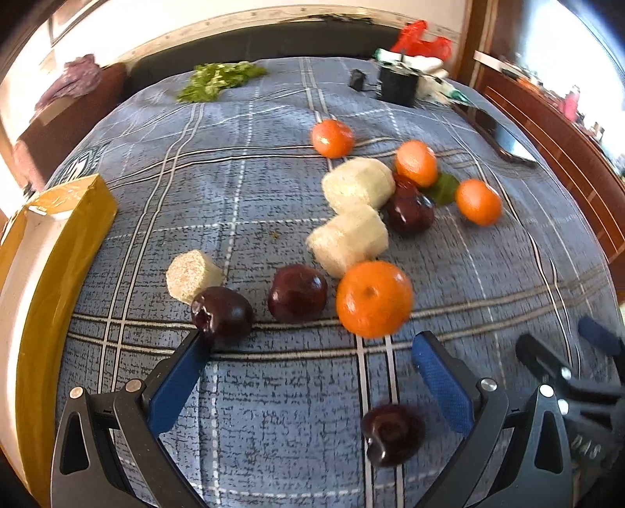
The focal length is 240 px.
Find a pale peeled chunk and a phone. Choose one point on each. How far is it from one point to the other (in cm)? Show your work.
Pale peeled chunk: at (354, 237), depth ≈ 11.2 cm
Phone: at (498, 136), depth ≈ 21.8 cm
Gap in the image plane ≈ 28.3 cm
Depth gap = 21.8 - 11.2 = 10.6 cm
Total distance = √(gap in the image plane² + depth gap²) = √(28.3² + 10.6²) = 30.2 cm
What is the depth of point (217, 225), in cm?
15.0
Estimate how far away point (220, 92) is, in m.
0.30
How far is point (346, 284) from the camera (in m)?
0.10
